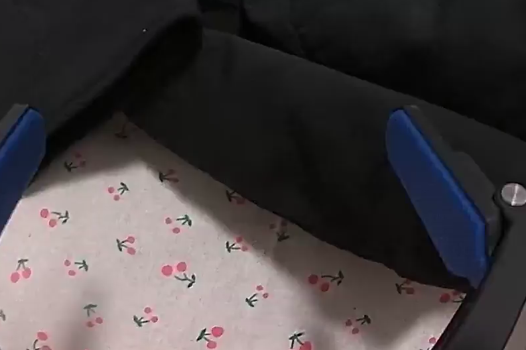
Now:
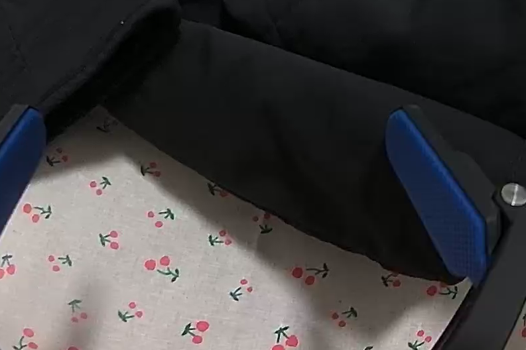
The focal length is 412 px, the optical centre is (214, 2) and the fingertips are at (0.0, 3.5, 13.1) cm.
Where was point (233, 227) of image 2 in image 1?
[249, 233]
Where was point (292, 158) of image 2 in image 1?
[316, 168]
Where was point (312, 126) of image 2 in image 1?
[337, 136]
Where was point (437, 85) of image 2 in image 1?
[462, 96]
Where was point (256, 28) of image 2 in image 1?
[277, 36]
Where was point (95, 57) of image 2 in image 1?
[117, 64]
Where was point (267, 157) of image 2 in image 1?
[287, 165]
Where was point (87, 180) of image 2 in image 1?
[105, 186]
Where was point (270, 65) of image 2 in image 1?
[292, 75]
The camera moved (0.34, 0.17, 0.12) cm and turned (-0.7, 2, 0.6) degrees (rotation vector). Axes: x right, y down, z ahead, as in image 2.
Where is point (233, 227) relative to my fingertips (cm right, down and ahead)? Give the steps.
Same point in image 1: (249, 233)
Lens distortion: too large to triangulate
Depth ≈ 17.8 cm
Right of the camera ≈ 0.9 cm
Down from the camera ≈ 10.9 cm
Offset = (right, down, depth) − fingertips = (0.9, 10.9, 17.8) − (0.0, 3.5, 13.1) = (0.9, 7.4, 4.7) cm
Between the fingers? no
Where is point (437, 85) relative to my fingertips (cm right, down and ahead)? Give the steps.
Same point in image 1: (462, 96)
Lens distortion: too large to triangulate
Depth ≈ 14.1 cm
Right of the camera ≈ 8.7 cm
Down from the camera ≈ 3.3 cm
Offset = (right, down, depth) − fingertips = (8.7, 3.3, 14.1) − (0.0, 3.5, 13.1) = (8.7, -0.2, 1.0) cm
Between the fingers? no
